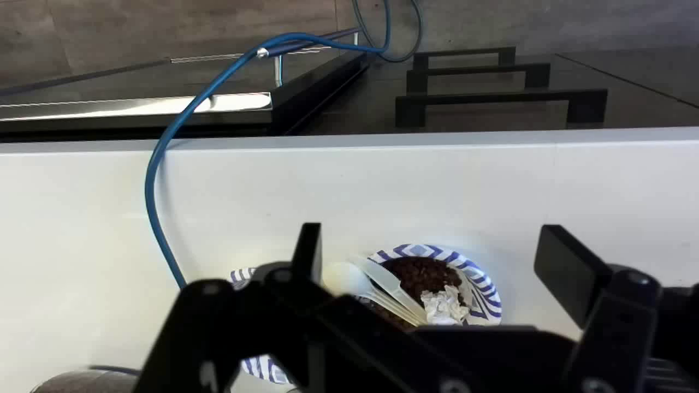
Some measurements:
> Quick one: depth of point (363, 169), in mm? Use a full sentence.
Relative to the camera, point (363, 169) sits at a depth of 364 millimeters.
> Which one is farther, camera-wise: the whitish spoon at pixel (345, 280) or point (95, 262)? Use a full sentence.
Between the whitish spoon at pixel (345, 280) and point (95, 262), the greater distance from the camera belongs to point (95, 262).
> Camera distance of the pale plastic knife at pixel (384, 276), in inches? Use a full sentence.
The distance from the camera to the pale plastic knife at pixel (384, 276) is 14.4 inches.
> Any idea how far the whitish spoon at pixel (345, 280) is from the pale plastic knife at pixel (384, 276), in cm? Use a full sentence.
A string stretched from the whitish spoon at pixel (345, 280) to the pale plastic knife at pixel (384, 276) would measure 3.6 centimeters.
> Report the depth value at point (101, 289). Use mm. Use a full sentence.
The z-distance from the camera to point (101, 289) is 492 millimeters.
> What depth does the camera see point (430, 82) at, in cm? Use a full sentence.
Measured from the camera, point (430, 82) is 70.3 centimeters away.
